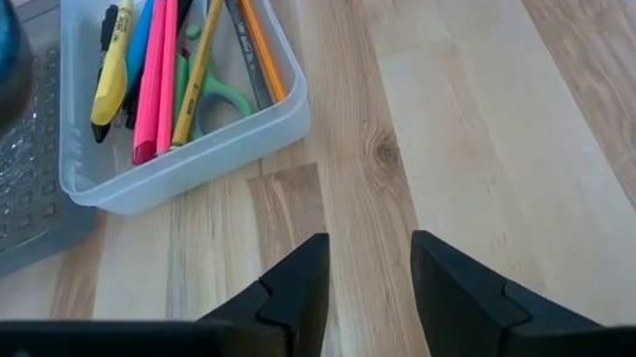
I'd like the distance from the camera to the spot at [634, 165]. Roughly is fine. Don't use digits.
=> sixteen centimetres
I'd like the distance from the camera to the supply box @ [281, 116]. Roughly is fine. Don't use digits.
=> nineteen centimetres
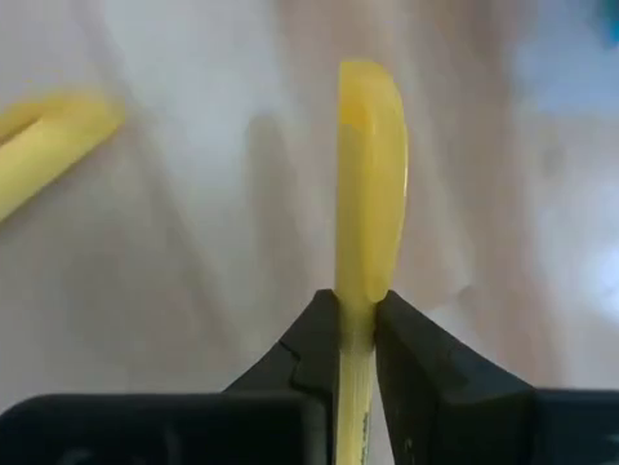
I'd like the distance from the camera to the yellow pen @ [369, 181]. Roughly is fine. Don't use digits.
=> nine centimetres
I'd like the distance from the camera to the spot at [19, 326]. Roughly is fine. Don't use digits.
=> ten centimetres
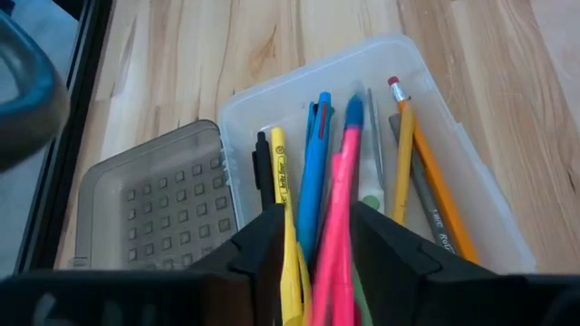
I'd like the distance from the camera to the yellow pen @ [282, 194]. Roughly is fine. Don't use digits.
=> eighteen centimetres
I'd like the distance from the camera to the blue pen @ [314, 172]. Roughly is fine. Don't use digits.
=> eighteen centimetres
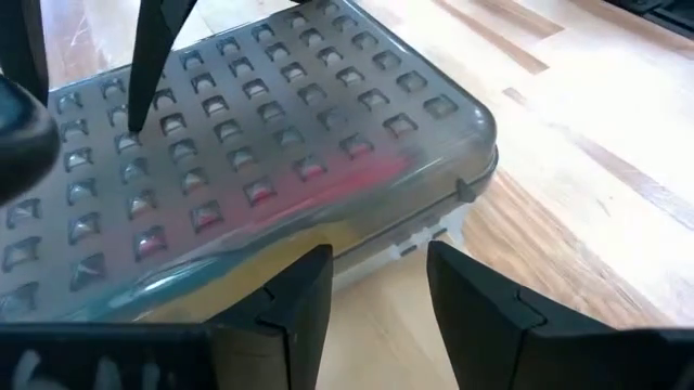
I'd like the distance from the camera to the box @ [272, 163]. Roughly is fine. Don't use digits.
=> twelve centimetres
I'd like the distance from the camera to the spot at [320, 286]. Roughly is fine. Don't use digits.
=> eight centimetres
